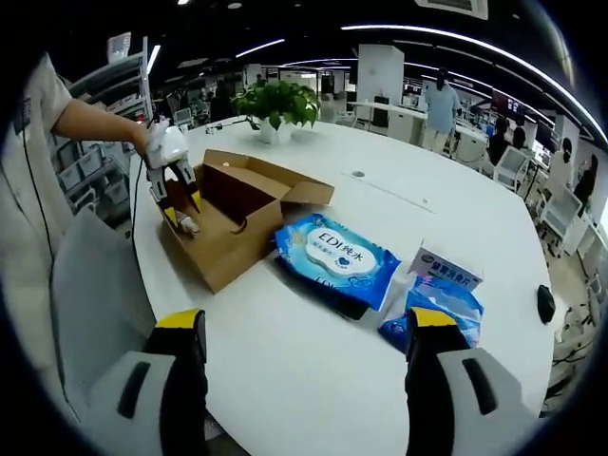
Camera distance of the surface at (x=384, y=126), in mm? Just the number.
4143

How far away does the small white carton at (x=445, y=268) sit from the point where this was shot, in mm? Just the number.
233

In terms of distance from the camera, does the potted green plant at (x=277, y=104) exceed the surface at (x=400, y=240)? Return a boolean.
True

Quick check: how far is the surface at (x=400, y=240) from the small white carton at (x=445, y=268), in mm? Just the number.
122

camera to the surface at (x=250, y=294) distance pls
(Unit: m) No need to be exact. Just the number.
0.27

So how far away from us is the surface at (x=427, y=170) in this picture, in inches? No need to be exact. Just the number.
24

